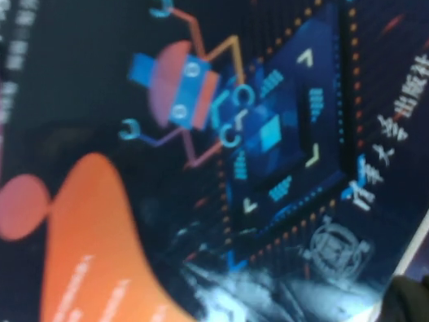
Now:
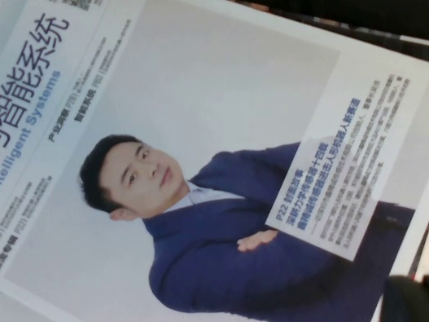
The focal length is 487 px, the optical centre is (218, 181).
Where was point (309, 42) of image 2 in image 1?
out of view
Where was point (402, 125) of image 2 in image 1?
out of view
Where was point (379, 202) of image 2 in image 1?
out of view
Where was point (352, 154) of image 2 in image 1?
out of view
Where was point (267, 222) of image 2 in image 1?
out of view
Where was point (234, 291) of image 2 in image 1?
out of view
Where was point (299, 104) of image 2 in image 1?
out of view
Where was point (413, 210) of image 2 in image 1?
out of view
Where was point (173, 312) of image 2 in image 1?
out of view
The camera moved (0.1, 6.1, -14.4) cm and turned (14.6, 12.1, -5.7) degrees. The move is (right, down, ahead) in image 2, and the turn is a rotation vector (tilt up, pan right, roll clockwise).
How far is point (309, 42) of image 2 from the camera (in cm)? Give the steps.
Match in image 1: out of view, so can't triangulate
Depth by eye ≈ 29.2 cm
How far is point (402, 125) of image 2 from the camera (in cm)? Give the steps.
Match in image 1: out of view, so can't triangulate
Depth by eye ≈ 27.0 cm
